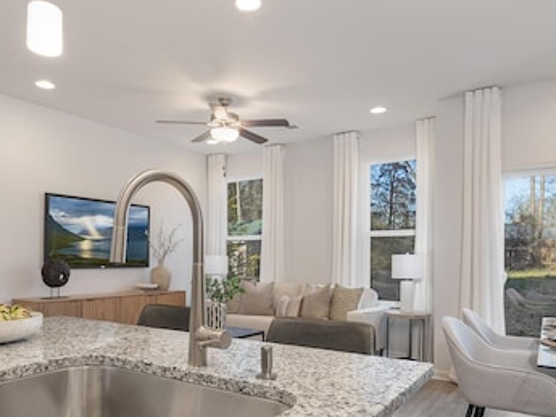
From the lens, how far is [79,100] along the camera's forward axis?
4.47 m

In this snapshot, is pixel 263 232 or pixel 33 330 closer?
pixel 33 330

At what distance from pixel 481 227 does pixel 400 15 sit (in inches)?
83.1

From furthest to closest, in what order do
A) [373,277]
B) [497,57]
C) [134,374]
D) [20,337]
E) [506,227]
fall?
1. [373,277]
2. [506,227]
3. [497,57]
4. [20,337]
5. [134,374]

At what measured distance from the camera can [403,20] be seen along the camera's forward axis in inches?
120

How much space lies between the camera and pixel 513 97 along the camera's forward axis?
422cm

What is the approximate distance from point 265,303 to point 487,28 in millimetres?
3489

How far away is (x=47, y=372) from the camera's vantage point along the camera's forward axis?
3.81 feet

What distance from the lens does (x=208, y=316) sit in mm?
4540

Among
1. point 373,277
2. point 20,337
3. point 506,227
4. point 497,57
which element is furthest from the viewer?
point 373,277

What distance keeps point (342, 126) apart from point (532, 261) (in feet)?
8.17

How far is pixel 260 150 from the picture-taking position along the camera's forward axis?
248 inches

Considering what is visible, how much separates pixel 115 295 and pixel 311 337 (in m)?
3.66

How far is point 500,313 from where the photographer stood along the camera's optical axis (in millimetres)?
3999

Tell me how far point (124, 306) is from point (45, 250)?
100 centimetres

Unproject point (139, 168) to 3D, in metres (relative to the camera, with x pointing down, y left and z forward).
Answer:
(-0.49, 1.78, 5.66)

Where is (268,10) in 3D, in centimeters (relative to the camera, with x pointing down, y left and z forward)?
(-122, 7, 292)

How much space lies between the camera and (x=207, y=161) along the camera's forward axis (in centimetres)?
668

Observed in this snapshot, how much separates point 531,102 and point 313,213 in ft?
8.70

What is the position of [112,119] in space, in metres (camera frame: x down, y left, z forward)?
(-0.98, 1.89, 5.07)

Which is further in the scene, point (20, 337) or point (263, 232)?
point (263, 232)

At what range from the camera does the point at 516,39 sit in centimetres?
332

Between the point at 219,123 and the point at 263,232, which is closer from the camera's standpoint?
the point at 219,123
